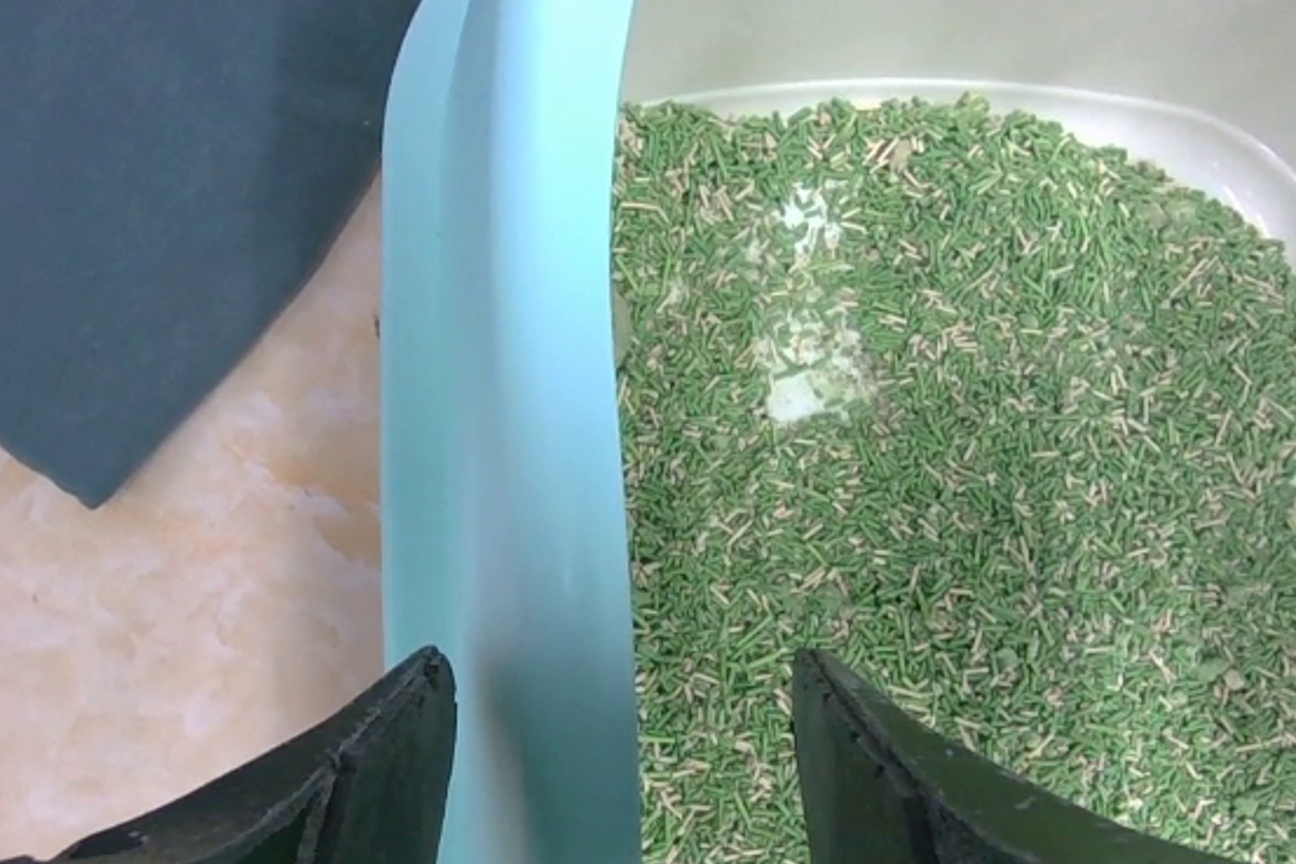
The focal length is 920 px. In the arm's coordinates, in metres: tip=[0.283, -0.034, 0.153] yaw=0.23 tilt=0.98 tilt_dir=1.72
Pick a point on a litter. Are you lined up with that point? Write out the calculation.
Litter: at (957, 462)
Going straight down, the gripper lands at: (624, 674)
Gap right in the image ≈ 0.118 m
Gap up in the image ≈ 0.063 m
Image right, in the arm's axes = (cos(yaw), sin(yaw)) = (cos(0.23), sin(0.23)) = (0.974, 0.228)
Image up, in the arm's axes = (-sin(yaw), cos(yaw)) = (-0.228, 0.974)
Move = gap right · image right + gap up · image up = 0.118 · (0.974, 0.228) + 0.063 · (-0.228, 0.974) = (0.101, 0.088) m
New position = tip + move = (0.283, -0.034) + (0.101, 0.088) = (0.384, 0.054) m
Distance to move = √(0.101² + 0.088²) = 0.134 m
Lined up (within 0.02 m)? 0.134 ≥ 0.02, so no
